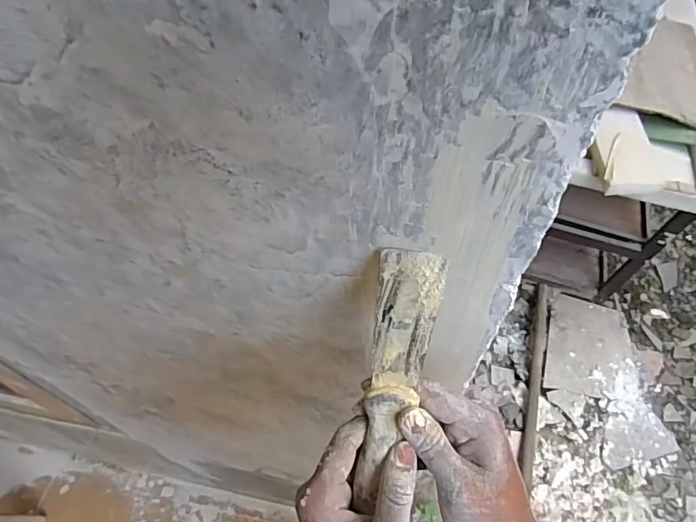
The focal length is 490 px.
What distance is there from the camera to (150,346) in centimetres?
50.9

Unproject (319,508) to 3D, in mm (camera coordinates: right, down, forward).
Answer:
(-16, 142, 282)

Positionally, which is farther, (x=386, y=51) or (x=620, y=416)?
(x=620, y=416)

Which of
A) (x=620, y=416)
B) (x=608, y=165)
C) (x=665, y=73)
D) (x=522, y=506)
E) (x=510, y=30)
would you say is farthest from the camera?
(x=620, y=416)

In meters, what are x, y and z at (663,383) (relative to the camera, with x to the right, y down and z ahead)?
(1.034, 0.403, 1.535)

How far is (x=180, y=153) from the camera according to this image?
0.819 ft

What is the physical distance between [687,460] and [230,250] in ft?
5.386

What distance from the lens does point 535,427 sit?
4.671 feet

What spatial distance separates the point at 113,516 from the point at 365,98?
1430 millimetres

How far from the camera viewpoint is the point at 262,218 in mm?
276

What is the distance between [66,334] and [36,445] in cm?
105.7

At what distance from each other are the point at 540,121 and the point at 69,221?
0.967 ft

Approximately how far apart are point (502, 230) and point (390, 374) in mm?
112

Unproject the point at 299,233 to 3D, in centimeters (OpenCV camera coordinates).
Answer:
(-2.6, -1.5, 28.0)

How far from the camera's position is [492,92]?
0.177 m

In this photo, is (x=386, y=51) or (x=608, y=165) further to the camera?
(x=608, y=165)

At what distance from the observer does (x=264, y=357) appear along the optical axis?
0.452 meters

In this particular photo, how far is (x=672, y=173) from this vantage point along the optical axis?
117.1 cm

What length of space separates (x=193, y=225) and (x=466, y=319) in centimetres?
17.9

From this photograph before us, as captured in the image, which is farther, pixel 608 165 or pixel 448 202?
pixel 608 165

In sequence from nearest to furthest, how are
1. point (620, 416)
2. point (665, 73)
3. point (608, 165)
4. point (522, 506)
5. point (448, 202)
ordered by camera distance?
point (448, 202) < point (522, 506) < point (608, 165) < point (665, 73) < point (620, 416)

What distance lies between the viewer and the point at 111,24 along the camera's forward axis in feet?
0.647

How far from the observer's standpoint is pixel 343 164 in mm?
226
